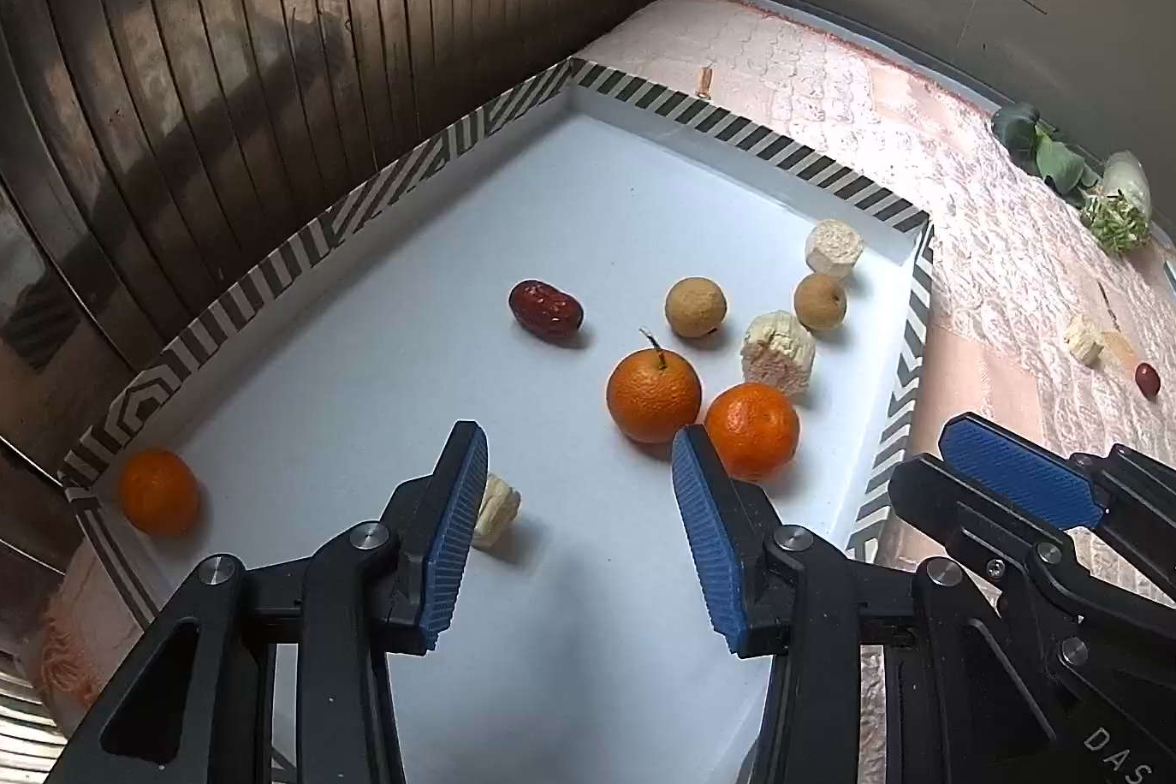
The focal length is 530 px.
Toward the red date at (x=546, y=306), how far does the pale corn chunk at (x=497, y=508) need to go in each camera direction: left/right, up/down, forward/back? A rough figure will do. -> 1 centimetre to the right, then 6 centimetres up, then 5 centimetres forward.
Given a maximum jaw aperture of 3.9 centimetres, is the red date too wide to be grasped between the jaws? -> No.
